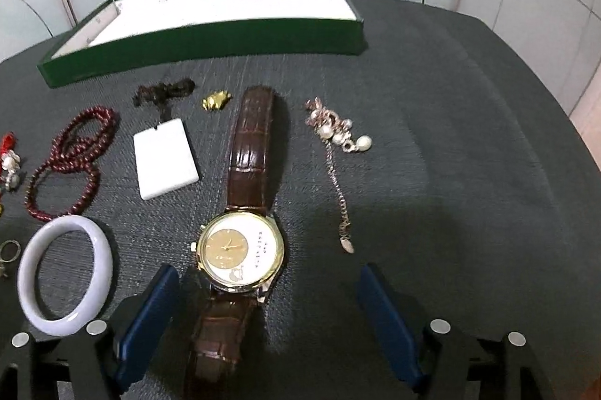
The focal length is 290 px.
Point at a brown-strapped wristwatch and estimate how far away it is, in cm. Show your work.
Position in the image: (239, 250)
Opposite edges: (191, 247), (278, 274)
Span in pixels = sqrt((278 - 191)**2 + (274 - 247)**2) = 91 px
Physical span ~ 4.1 cm
Distance = focal length * physical span / span in pixels = 290 * 4.1 / 91 = 13.1 cm
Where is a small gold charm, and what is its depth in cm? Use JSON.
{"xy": [216, 101], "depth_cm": 19.0}
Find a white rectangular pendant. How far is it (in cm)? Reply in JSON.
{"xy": [166, 167], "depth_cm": 15.9}
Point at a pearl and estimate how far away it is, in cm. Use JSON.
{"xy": [364, 141], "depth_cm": 16.2}
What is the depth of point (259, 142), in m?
0.141
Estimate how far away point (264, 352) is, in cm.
10.8
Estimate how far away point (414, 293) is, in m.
0.118
